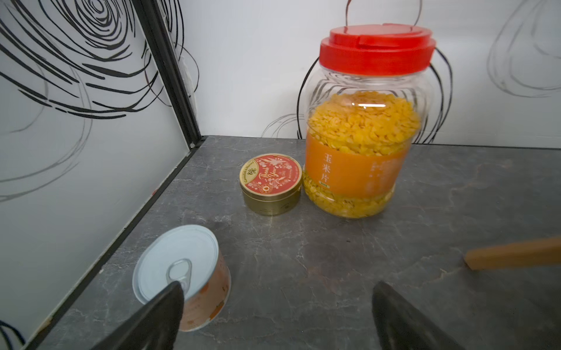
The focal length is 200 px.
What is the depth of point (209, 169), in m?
0.38
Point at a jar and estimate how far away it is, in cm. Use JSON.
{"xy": [369, 92], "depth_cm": 18.9}
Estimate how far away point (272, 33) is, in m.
0.38
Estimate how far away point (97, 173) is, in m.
0.30
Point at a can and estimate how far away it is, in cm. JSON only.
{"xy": [271, 173], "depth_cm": 30.3}
